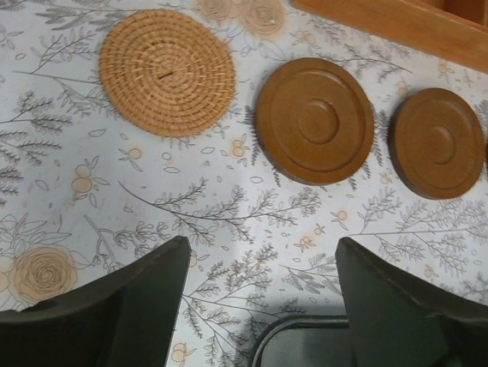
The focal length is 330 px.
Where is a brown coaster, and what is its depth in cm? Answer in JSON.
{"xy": [314, 114], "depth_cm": 28.6}
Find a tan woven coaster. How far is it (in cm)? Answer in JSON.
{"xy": [168, 74], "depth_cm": 25.0}
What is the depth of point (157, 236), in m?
0.245
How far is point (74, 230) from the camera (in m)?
0.228
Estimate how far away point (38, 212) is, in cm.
22.2
